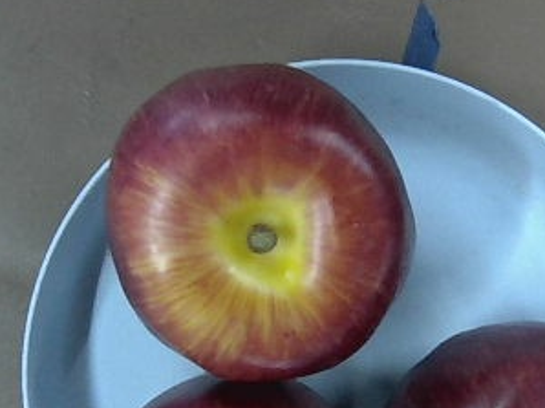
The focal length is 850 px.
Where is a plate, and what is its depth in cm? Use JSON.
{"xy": [518, 238], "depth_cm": 25.4}
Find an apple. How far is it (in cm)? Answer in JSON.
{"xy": [262, 225], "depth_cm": 18.9}
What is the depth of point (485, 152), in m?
0.247
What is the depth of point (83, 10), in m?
0.252
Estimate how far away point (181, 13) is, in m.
0.252
